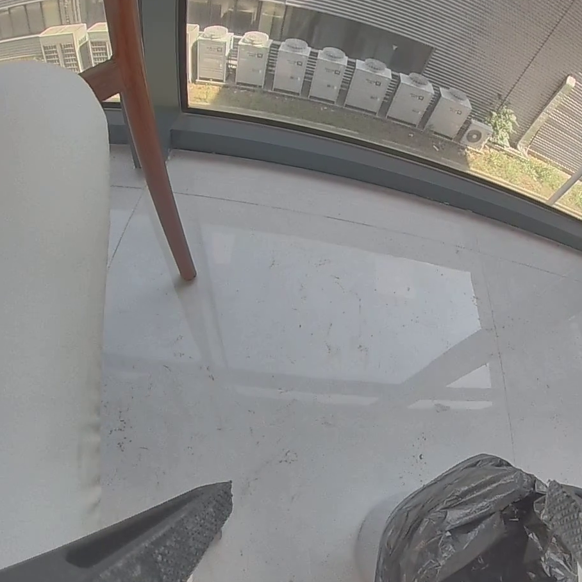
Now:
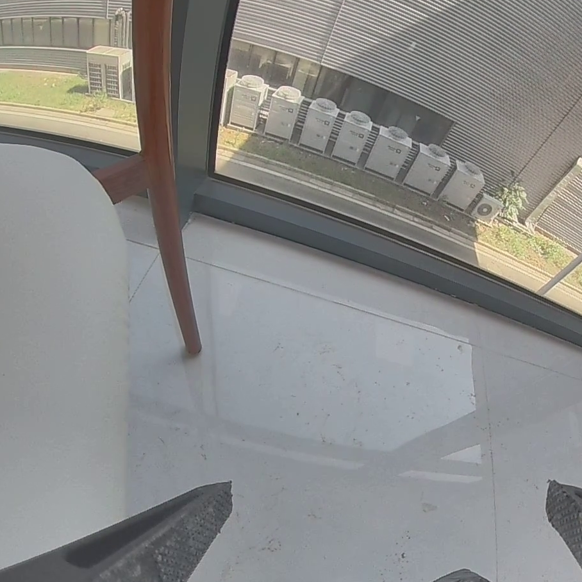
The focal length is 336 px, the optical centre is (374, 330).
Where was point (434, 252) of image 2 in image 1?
[425, 161]
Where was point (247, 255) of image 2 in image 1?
[232, 181]
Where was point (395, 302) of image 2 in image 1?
[387, 213]
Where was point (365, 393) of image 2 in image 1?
[365, 301]
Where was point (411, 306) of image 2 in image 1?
[404, 216]
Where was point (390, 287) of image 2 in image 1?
[380, 199]
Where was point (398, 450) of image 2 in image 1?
[405, 354]
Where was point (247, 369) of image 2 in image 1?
[244, 289]
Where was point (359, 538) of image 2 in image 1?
[374, 442]
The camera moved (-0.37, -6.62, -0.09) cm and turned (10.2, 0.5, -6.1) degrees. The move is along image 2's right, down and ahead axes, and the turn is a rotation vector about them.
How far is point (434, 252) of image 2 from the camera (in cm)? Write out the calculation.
In image 1: (425, 161)
Lens distortion: too large to triangulate
Depth by eye: about 87.0 cm
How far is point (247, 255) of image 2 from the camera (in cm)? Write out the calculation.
In image 1: (232, 181)
Lens distortion: too large to triangulate
Depth by eye: about 71.6 cm
